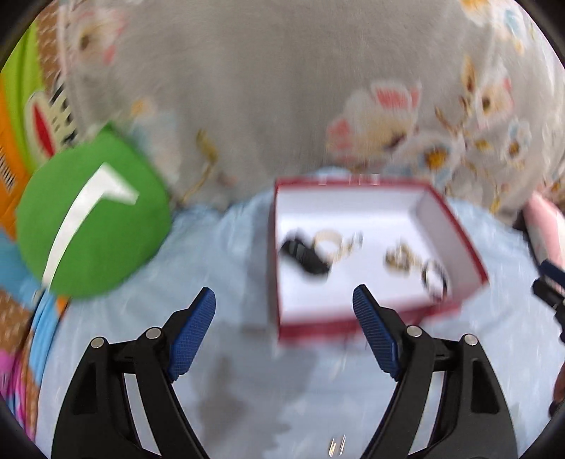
Measure how far the spot at pixel (260, 239) and the spot at pixel (279, 190) are from each other. Give it in centimetres. -> ~9.5 cm
So how far away from us is the spot at pixel (247, 79) in this picture? Give it in centimetres. -> Looks like 27.1 cm.
Between the spot at pixel (247, 79) and the spot at pixel (385, 318), how far is it? Give it in centimetres. -> 34.1 cm or so.
The spot at pixel (260, 239) and the spot at pixel (385, 318): which of them is farther from the lens? -> The spot at pixel (260, 239), by depth.
Give the 3D distance separating the spot at pixel (147, 124) and the spot at pixel (160, 121). Give it in centimetres. -> Best guess: 2.8 cm.
